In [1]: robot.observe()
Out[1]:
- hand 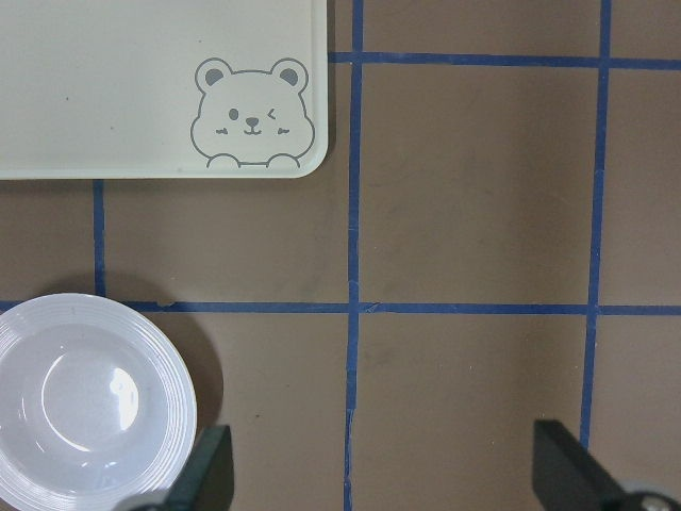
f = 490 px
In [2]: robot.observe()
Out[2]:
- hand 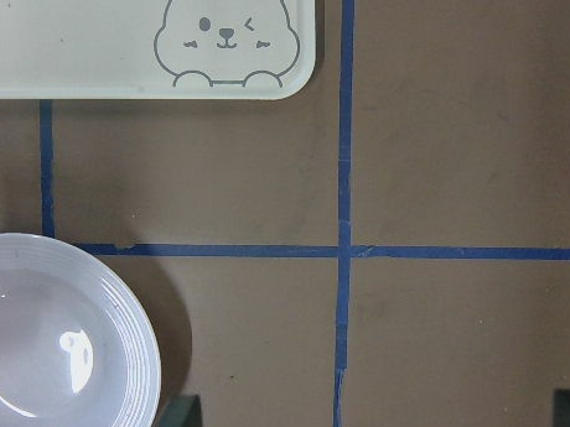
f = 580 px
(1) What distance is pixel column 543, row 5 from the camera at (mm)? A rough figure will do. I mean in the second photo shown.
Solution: about 450 millimeters
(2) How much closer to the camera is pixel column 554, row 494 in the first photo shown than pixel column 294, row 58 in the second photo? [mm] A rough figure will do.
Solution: 332 millimeters
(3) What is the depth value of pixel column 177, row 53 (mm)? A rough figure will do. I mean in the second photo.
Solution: about 469 millimeters
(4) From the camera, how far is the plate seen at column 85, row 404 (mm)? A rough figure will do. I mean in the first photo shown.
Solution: about 482 millimeters
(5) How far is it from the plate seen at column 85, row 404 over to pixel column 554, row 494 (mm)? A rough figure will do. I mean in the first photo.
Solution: about 473 millimeters
